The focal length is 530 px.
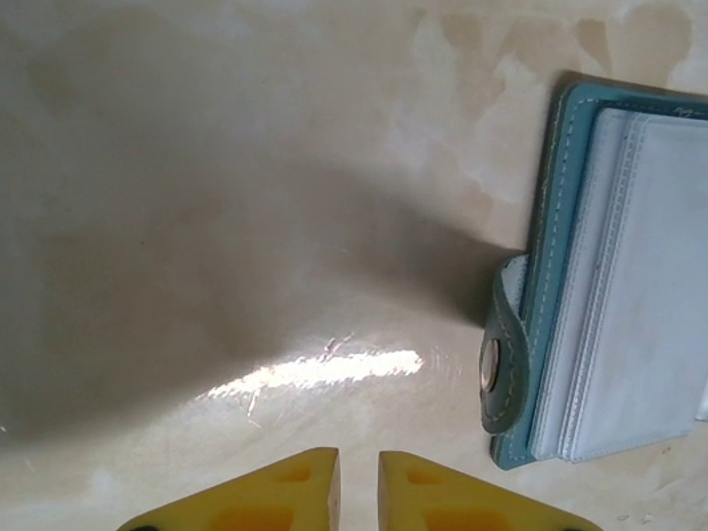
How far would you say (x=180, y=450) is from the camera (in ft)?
0.357

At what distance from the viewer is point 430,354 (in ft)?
0.425

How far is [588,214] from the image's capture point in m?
0.128

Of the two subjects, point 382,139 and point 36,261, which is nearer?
point 36,261

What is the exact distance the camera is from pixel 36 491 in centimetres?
9.9

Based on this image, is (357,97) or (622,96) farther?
(622,96)

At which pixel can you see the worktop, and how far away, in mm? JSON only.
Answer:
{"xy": [139, 160], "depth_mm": 91}

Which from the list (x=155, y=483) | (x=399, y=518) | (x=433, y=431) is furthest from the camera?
(x=433, y=431)

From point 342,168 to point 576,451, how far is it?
107 millimetres

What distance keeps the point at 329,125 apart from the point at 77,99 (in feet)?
0.144

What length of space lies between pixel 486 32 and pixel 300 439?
0.099 meters

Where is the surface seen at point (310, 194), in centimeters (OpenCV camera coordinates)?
(-0.9, -1.4, 10.5)

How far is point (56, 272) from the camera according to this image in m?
0.090

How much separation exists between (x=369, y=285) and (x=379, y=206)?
0.058 feet

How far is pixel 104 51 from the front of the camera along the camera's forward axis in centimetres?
8.5

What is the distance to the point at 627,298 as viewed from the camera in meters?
0.138

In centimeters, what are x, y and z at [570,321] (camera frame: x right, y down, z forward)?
(5.6, 1.5, 13.5)

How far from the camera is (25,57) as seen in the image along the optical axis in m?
0.081
